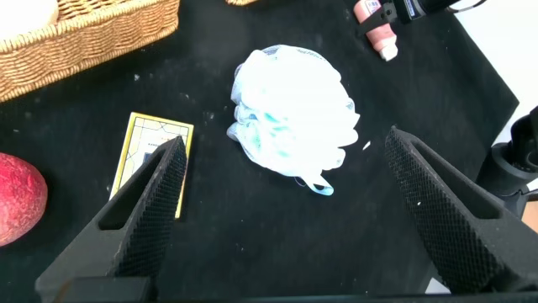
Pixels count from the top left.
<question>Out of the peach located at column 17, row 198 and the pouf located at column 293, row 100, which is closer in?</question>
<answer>The peach.</answer>
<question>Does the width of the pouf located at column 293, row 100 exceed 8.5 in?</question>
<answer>No.</answer>
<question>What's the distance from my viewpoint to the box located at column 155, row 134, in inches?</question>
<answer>Approximately 10.7 in.</answer>
